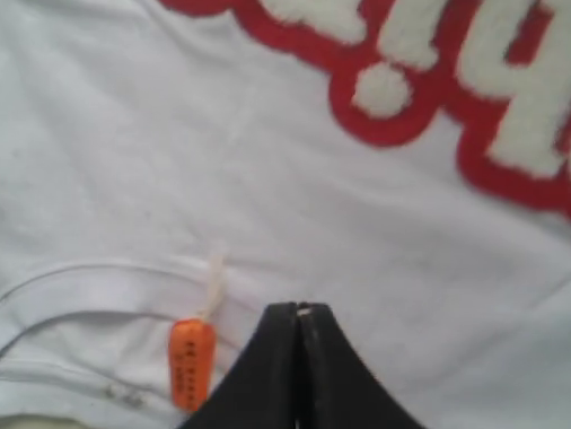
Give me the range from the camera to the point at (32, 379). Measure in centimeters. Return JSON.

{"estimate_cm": 24.0}

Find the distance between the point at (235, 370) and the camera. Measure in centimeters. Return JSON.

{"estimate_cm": 8.9}

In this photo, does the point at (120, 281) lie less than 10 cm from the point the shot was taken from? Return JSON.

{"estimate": false}

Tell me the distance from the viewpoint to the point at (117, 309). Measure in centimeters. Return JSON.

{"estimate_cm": 22.4}

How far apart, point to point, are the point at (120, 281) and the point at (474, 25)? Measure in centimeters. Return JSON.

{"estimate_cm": 16.3}

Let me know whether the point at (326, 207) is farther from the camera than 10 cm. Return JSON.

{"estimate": true}

